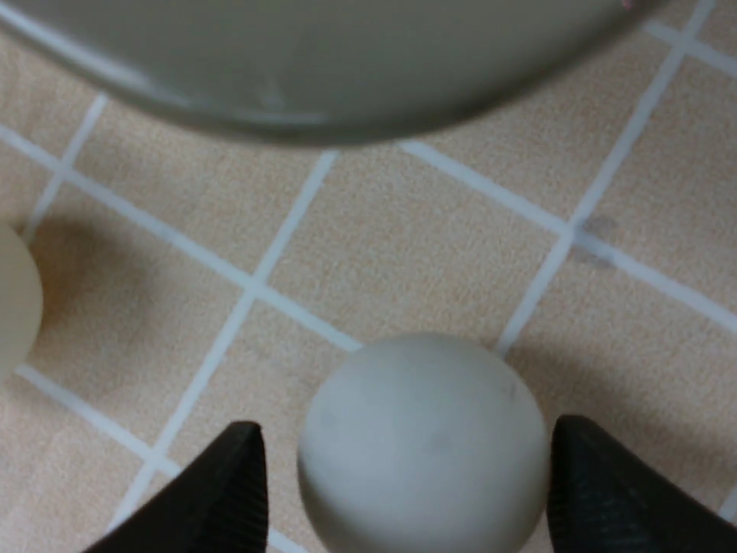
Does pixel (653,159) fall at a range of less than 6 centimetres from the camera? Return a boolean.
False
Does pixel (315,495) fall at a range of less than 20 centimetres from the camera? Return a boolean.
True
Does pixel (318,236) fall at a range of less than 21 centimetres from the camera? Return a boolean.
True
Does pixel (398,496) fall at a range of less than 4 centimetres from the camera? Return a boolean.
False
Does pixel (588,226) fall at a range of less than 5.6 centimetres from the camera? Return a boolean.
False
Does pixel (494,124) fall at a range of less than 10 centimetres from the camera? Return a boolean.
False
